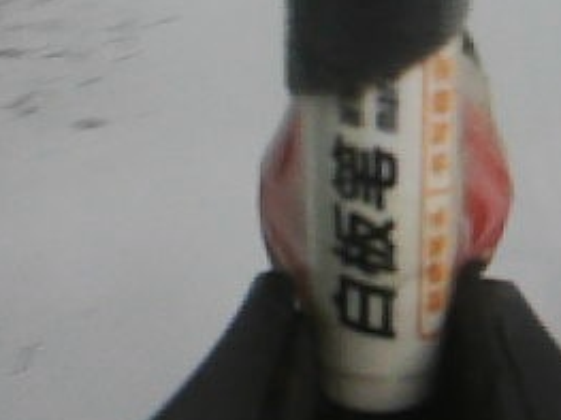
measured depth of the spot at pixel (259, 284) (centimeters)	11.4
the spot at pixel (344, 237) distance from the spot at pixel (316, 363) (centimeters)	1.5
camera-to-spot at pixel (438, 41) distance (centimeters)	9.3
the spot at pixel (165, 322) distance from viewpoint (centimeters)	36.0
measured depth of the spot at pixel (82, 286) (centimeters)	35.2
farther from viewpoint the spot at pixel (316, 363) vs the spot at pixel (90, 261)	spot at pixel (90, 261)
